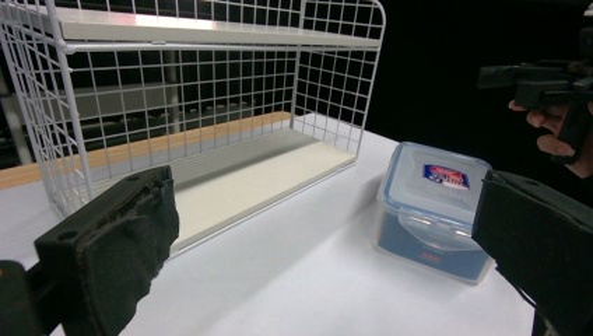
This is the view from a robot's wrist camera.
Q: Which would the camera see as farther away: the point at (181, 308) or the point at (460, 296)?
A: The point at (460, 296)
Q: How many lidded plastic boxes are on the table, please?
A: Just one.
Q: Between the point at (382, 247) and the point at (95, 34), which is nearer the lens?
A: The point at (95, 34)
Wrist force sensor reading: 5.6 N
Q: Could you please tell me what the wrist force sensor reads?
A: The wrist force sensor reads 5.6 N.
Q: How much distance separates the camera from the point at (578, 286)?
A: ~6.2 centimetres
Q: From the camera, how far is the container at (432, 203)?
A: ~30.0 centimetres
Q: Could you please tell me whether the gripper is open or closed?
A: The gripper is open.
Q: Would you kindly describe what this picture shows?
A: A robot gripper's dark fingers frame a white table holding a white wire rack with shelves and a clear plastic box with a lid, with part of a hand holding a black object at the right edge.
